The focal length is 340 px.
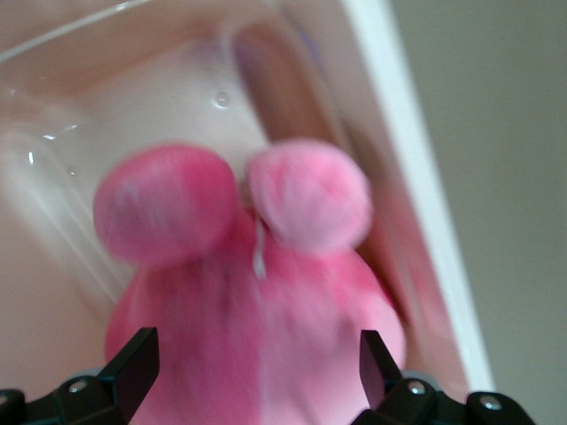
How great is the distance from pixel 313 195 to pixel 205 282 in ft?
0.228

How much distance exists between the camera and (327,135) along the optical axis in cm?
26.0

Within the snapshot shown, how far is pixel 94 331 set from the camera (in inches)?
10.67

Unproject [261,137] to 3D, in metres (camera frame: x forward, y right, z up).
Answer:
(0.252, -0.018, 0.056)

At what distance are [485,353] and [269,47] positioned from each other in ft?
1.243

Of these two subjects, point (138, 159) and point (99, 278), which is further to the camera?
point (99, 278)

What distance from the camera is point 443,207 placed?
299 millimetres

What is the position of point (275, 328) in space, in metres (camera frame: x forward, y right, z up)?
(0.166, -0.005, -0.055)

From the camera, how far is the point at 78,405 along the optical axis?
97mm

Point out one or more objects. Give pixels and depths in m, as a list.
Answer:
- toy [256, 292]: 0.170 m

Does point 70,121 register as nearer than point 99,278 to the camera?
Yes

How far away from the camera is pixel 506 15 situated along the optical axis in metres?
0.257

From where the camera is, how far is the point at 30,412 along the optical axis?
101mm

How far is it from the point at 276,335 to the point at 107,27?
0.698ft

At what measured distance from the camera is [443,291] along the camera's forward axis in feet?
1.083

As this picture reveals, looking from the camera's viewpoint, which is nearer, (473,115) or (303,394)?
(303,394)

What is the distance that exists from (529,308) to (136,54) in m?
0.435

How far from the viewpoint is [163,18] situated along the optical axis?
21.8cm
